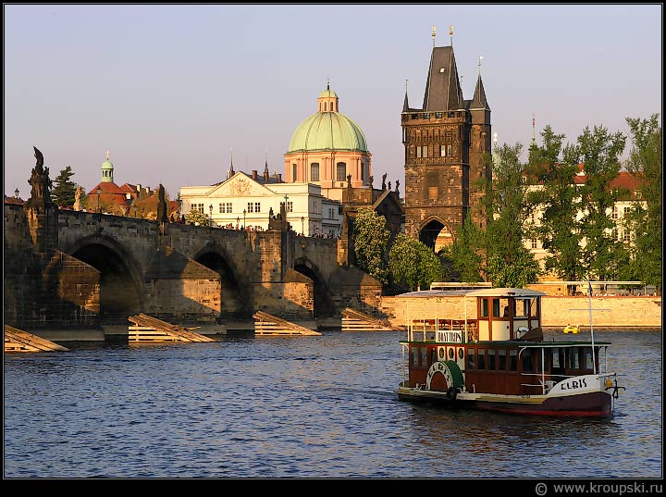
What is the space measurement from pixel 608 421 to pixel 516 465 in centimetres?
1117

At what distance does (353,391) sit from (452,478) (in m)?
24.2

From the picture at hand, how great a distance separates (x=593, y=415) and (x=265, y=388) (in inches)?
765

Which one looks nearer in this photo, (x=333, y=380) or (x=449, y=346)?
(x=449, y=346)

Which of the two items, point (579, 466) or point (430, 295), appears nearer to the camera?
point (579, 466)

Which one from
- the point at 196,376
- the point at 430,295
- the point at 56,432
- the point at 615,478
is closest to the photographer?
the point at 615,478

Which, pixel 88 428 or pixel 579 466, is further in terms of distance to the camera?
pixel 88 428

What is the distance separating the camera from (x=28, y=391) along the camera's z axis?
5850cm

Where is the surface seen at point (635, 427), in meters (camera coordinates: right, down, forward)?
(11.76, 6.95, 47.75)

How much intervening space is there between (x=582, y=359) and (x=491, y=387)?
394 cm

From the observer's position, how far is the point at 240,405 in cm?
5597

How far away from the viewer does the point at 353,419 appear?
5106 cm

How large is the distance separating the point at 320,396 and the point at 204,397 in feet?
18.4

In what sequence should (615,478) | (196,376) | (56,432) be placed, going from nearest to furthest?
(615,478) → (56,432) → (196,376)

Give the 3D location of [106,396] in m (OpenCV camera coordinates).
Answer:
(-10.77, 7.05, 58.38)

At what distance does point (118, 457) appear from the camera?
4134 cm

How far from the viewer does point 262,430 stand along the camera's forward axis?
4784 cm

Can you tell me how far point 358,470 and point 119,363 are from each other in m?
37.4

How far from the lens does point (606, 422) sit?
48.9 meters

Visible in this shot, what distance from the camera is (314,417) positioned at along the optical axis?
51.8 metres

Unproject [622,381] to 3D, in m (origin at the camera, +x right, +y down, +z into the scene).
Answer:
(15.21, 6.99, 64.31)

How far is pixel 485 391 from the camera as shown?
2042 inches

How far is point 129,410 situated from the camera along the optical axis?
53.9 meters
